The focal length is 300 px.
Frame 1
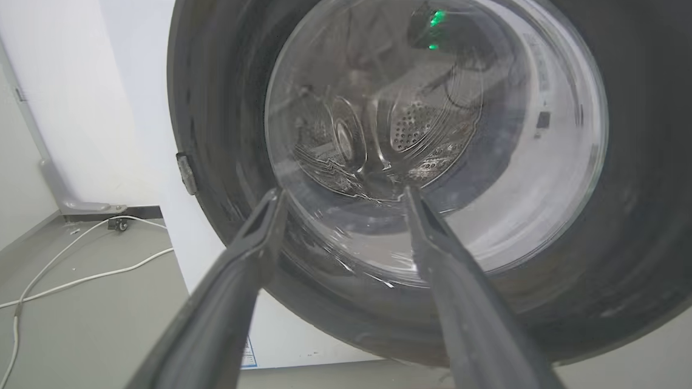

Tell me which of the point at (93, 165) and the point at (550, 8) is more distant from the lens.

the point at (93, 165)

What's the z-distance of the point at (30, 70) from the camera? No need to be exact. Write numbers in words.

seven hundred ninety-eight millimetres

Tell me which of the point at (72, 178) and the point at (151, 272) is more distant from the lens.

the point at (72, 178)

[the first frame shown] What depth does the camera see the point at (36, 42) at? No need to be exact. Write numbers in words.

seven hundred sixty-two millimetres

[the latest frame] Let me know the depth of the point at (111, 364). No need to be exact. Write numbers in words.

six hundred seventeen millimetres

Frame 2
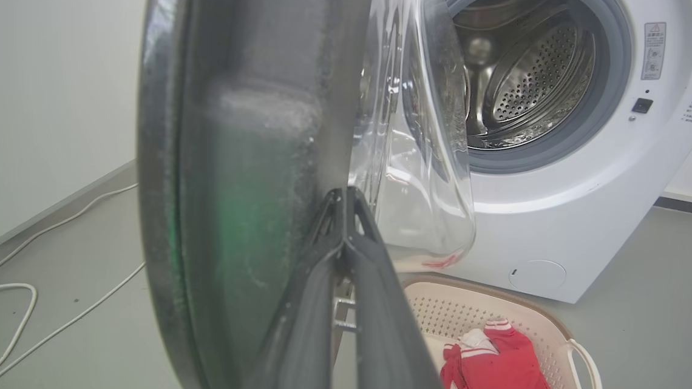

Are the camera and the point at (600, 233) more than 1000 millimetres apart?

nope

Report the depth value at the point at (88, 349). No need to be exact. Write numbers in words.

five hundred seventy-eight millimetres

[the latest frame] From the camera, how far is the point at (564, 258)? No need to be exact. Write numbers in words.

six hundred fifteen millimetres

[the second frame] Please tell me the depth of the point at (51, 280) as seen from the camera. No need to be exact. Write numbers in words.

seven hundred three millimetres

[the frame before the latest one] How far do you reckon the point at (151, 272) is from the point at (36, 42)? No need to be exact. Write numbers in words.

seven hundred fourteen millimetres

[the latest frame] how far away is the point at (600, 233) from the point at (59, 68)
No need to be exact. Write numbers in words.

one thousand two hundred seventy-four millimetres

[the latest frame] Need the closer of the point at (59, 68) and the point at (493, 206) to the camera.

the point at (493, 206)

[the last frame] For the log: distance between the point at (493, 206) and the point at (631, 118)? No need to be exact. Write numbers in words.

two hundred sixty-six millimetres

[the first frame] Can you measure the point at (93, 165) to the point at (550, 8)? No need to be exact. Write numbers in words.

one thousand two hundred forty millimetres

